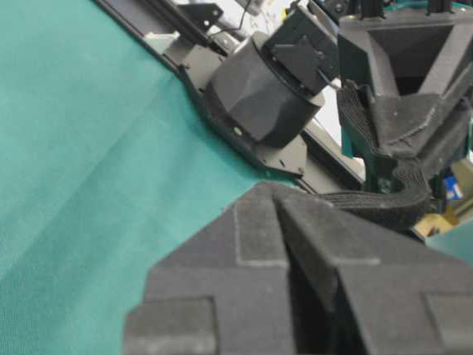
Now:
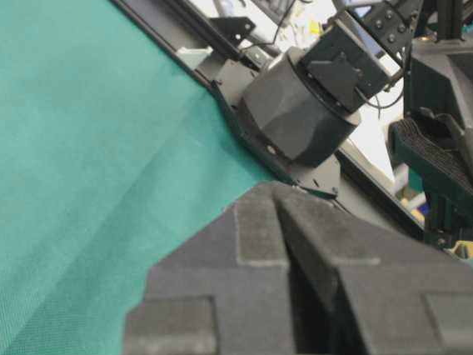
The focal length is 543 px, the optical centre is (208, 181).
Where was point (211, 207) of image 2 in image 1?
[178, 185]
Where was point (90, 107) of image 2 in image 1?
[56, 88]
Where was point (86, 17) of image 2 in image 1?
[52, 3]
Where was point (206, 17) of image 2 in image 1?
[175, 4]
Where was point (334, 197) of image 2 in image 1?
[300, 176]
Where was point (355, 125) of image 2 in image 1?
[319, 106]
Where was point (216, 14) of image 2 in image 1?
[187, 2]
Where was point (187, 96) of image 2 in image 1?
[155, 79]
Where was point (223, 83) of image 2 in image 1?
[191, 68]
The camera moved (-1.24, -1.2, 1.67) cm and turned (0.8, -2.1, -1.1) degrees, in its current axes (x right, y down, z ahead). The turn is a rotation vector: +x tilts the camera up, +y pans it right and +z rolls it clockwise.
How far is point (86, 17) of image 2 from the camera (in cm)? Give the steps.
Same point in image 1: (52, 3)
Lens distortion: small
Without the rotation = (52, 3) rotated by (-0.8, 2.1, 1.1) degrees = (77, 10)
Disparity in x = 77 - 86 = -9 px, too small to triangulate
Estimated depth: about 52.2 cm
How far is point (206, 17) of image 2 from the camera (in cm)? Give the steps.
Same point in image 1: (175, 4)
Lens distortion: small
Without the rotation = (175, 4) rotated by (-0.8, 2.1, 1.1) degrees = (198, 12)
Disparity in x = 198 - 206 = -8 px, too small to triangulate
Estimated depth: about 75.4 cm
